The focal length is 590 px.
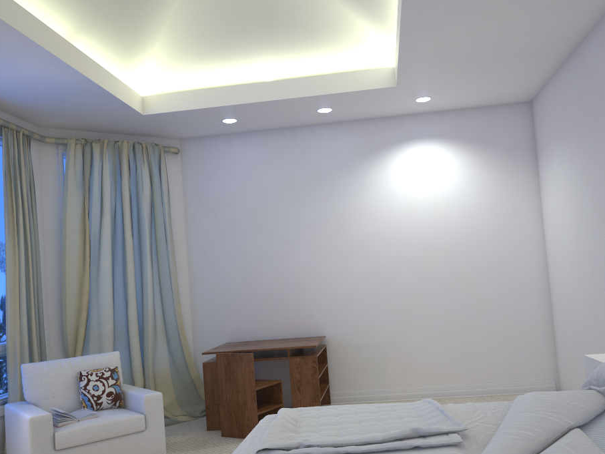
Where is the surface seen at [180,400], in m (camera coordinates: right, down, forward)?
(-1.06, 1.51, 5.11)

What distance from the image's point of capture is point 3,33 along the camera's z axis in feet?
10.4

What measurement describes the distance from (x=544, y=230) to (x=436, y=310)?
1.15 m

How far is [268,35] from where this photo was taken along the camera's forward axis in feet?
14.5

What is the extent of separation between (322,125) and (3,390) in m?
3.30

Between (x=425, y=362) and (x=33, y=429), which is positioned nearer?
(x=33, y=429)

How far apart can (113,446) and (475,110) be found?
3924mm

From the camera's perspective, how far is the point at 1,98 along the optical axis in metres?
4.14

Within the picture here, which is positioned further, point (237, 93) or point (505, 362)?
point (505, 362)

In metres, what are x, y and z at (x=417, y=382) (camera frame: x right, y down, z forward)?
(1.00, 1.35, 5.08)

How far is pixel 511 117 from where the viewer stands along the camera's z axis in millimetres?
5162

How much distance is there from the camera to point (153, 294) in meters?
5.12

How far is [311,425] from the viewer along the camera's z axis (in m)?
2.17

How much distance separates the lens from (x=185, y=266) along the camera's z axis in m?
5.44

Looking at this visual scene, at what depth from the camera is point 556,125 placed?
14.7 feet

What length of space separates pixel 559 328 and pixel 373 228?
1761mm

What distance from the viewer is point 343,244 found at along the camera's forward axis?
5270 millimetres

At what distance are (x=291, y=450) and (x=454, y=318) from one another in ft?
11.3

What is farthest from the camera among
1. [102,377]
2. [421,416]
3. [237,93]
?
[237,93]

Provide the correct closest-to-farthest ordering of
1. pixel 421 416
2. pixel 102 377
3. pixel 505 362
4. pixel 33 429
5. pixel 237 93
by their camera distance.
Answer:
pixel 421 416, pixel 33 429, pixel 102 377, pixel 237 93, pixel 505 362

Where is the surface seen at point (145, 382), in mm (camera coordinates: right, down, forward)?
(-1312, 1305, 4930)

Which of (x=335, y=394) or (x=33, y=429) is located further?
(x=335, y=394)

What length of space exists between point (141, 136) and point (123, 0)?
165 centimetres
